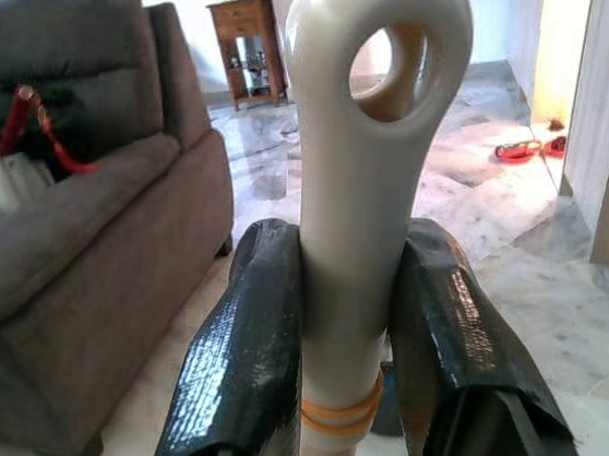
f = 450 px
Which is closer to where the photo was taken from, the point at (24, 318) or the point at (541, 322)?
Going with the point at (24, 318).
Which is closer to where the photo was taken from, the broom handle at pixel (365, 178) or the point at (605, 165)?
Going with the broom handle at pixel (365, 178).
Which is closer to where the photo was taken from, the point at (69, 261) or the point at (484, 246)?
Going with the point at (69, 261).
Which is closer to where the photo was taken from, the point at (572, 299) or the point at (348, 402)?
Going with the point at (348, 402).
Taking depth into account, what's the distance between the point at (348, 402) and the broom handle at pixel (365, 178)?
5.9 cm or so.
